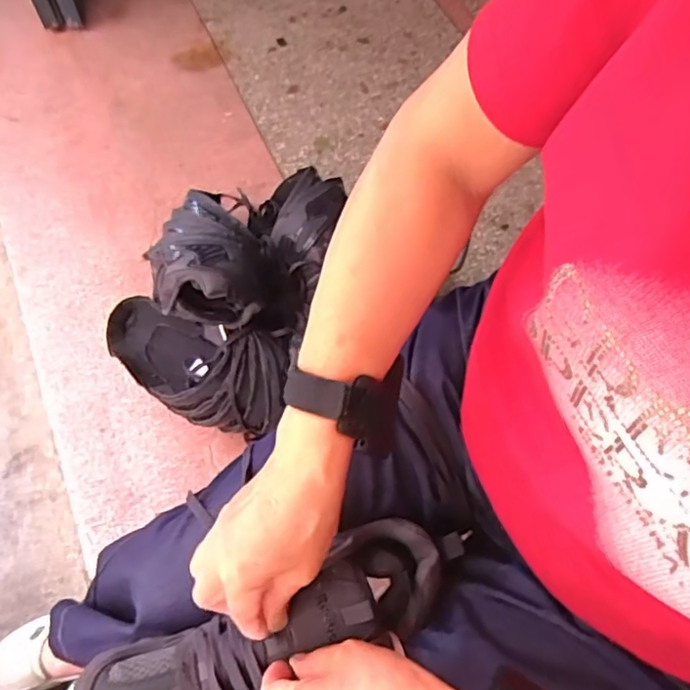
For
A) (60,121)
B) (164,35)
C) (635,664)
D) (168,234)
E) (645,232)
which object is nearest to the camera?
(645,232)

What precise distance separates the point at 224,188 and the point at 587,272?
101.8cm

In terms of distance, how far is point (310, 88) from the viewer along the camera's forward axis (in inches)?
49.58

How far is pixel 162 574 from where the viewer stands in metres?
0.43

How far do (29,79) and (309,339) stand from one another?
1170mm

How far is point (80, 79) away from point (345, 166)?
1.905 ft

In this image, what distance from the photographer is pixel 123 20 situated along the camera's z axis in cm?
129.9

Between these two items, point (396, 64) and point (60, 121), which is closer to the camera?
point (60, 121)

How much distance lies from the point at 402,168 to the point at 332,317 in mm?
89

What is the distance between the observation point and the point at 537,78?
24.1 centimetres

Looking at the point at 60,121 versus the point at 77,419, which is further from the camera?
the point at 60,121

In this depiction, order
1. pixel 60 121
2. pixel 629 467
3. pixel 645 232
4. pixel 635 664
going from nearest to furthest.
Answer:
pixel 645 232 < pixel 629 467 < pixel 635 664 < pixel 60 121

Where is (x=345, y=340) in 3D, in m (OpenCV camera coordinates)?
(0.000, -0.003, 0.325)

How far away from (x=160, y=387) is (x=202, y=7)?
39.12 inches

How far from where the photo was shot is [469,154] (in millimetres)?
291

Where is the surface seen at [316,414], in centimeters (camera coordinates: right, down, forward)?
(-1.6, 3.8, 33.1)

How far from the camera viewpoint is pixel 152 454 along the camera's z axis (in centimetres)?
89.7

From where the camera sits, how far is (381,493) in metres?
0.46

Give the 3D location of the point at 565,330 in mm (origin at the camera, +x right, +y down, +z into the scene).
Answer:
(83, -6, 221)

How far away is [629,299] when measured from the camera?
187mm

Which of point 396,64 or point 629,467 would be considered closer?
point 629,467

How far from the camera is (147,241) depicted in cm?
106.2

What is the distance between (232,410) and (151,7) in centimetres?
105.2
